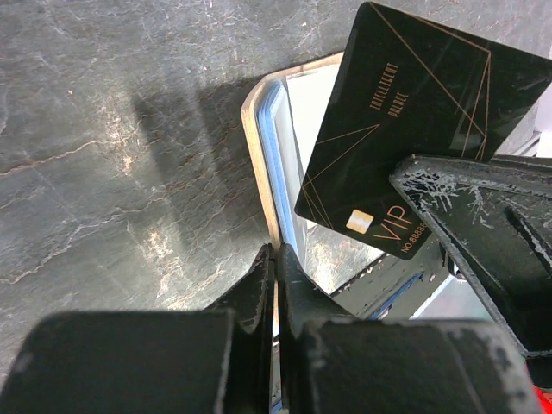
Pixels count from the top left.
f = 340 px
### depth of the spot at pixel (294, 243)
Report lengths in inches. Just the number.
6

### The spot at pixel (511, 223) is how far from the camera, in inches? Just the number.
4

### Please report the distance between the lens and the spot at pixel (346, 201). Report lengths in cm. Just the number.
13

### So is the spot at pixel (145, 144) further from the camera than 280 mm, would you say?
no

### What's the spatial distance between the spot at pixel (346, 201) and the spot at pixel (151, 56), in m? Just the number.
0.10

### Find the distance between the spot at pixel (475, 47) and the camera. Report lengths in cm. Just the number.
9

